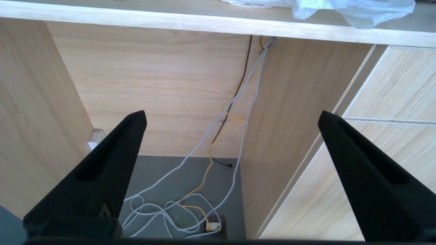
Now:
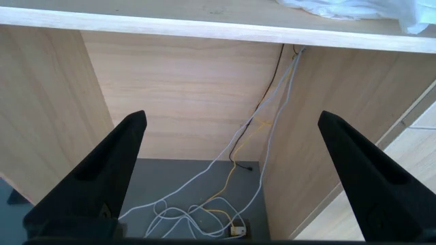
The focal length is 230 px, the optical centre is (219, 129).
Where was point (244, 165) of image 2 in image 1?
[223, 161]
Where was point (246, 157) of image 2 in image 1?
[226, 154]
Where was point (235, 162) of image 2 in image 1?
[212, 158]
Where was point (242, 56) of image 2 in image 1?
[211, 52]
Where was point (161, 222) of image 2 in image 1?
[136, 218]
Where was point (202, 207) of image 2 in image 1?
[179, 203]
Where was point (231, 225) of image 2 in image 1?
[206, 221]
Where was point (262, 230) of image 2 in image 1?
[238, 226]
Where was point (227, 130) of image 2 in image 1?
[204, 126]
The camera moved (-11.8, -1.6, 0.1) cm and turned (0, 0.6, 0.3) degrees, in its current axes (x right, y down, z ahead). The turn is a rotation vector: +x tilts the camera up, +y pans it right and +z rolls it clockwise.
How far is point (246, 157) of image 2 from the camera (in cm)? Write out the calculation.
Match in image 1: (226, 154)
Lens distortion: small
Without the rotation = (226, 154) rotated by (0, -0.6, -0.3) degrees = (224, 154)
Parallax in x = 224 - 246 = -22 px
Pixels from centre = 224 - 219 = 5 px
Depth = (focal length * move right - pixels from centre * move ahead) / parallax = (230 * (-11.8) - 5 * 0.1) / (-22) = (-2714 - 0.5) / (-22) = -2714.5 / (-22) = 123.4 cm
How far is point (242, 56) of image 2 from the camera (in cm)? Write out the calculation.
Match in image 1: (211, 52)
Lens distortion: small
Without the rotation = (211, 52) rotated by (0, -0.6, -0.3) degrees = (208, 52)
Parallax in x = 208 - 242 = -34 px
Pixels from centre = 208 - 219 = -11 px
Depth = (focal length * move right - pixels from centre * move ahead) / parallax = (230 * (-11.8) - (-11) * 0.1) / (-34) = (-2714 - (-1.1)) / (-34) = -2712.9 / (-34) = 79.8 cm
